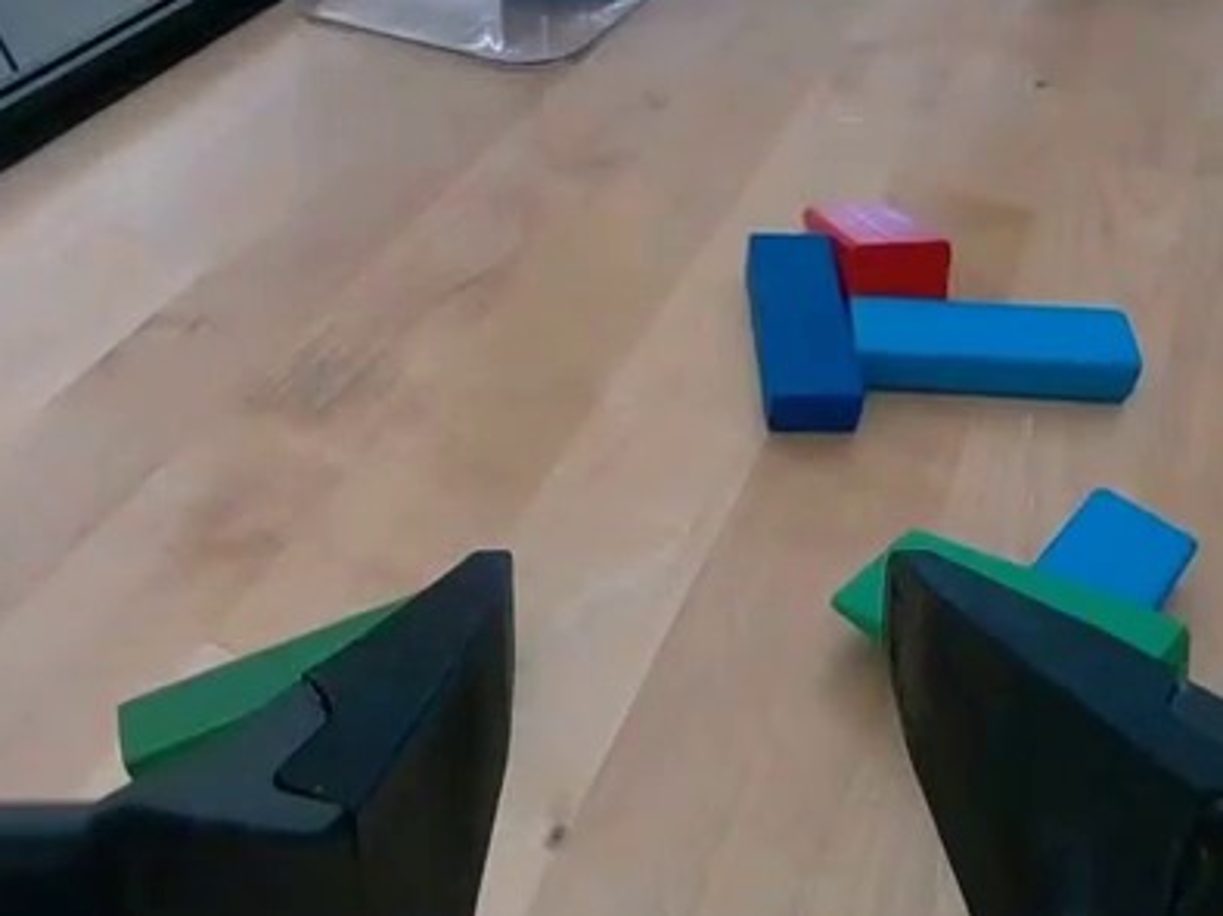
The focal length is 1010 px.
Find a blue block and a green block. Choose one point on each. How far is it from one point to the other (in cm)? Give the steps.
Blue block: pixel (938, 346), depth ≈ 27.1 cm
Green block: pixel (178, 715), depth ≈ 18.8 cm
Gap across the image ≈ 18.7 cm
Depth gap = 27.1 − 18.8 = 8.3 cm
Total distance = √(gap across the image² + depth gap²) = √(18.7² + 8.3²) = 20.5 cm
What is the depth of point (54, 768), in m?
0.207
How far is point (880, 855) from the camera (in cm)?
19.1
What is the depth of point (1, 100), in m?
0.373
